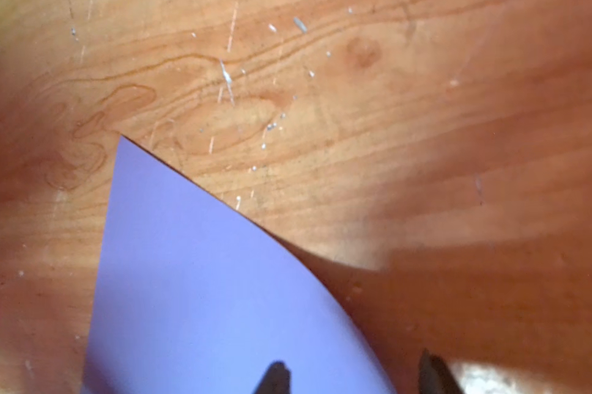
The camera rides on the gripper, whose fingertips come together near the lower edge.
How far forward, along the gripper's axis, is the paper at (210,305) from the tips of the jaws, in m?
0.043 m in the pointing direction.
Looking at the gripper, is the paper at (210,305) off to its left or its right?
Hmm, left.
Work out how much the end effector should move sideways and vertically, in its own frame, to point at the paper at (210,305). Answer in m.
Shift 0.052 m to the left and 0.022 m down.
